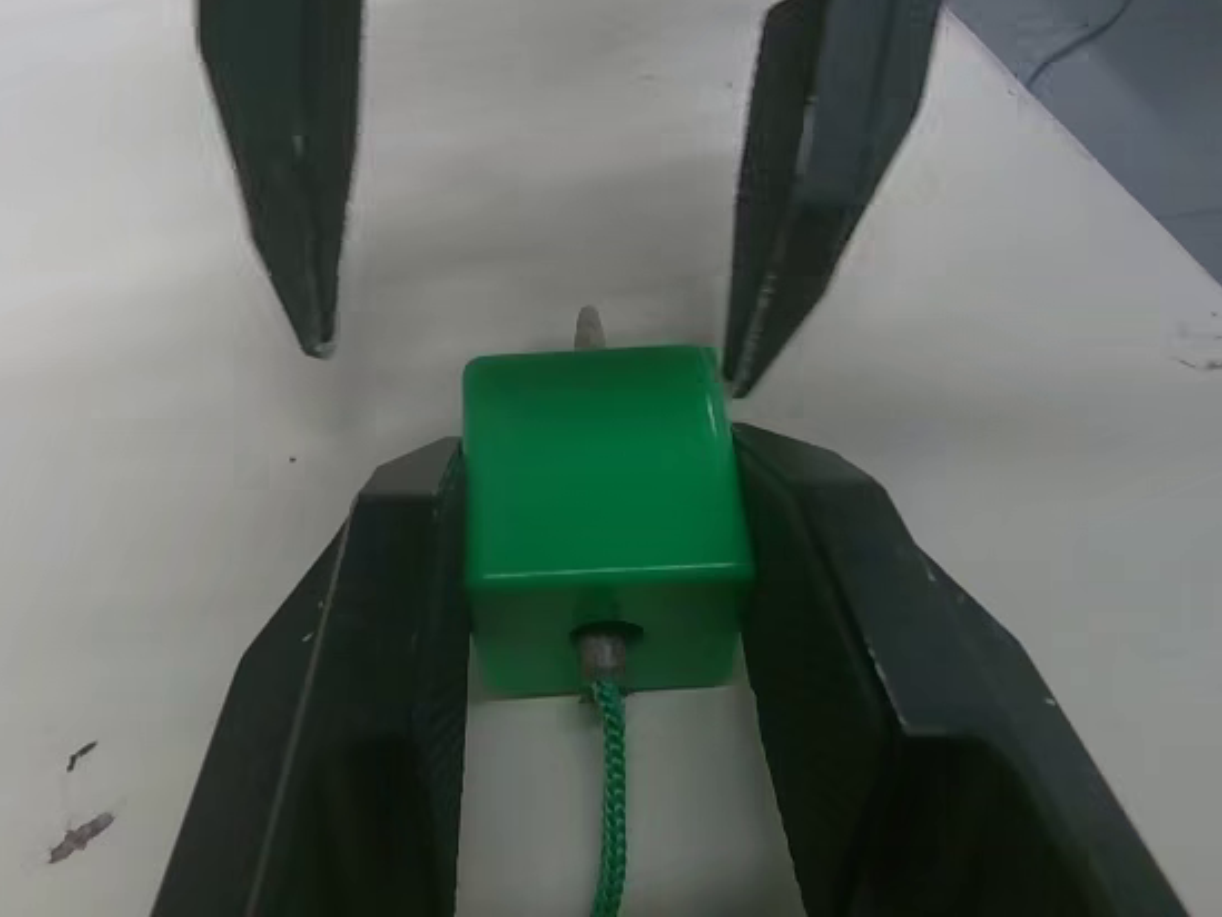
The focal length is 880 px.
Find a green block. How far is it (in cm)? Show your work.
Location: (599, 459)
Opposite edges: (467, 528), (743, 513)
Size in the image = √((743 - 467)² + (528 - 513)²) = 276 px
Real size ≈ 2.6 cm
Distance = focal length × real size / size in the image = 880 × 2.6 / 276 = 8.3 cm
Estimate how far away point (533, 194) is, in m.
0.159
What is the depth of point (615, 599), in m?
0.082
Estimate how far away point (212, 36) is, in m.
0.096
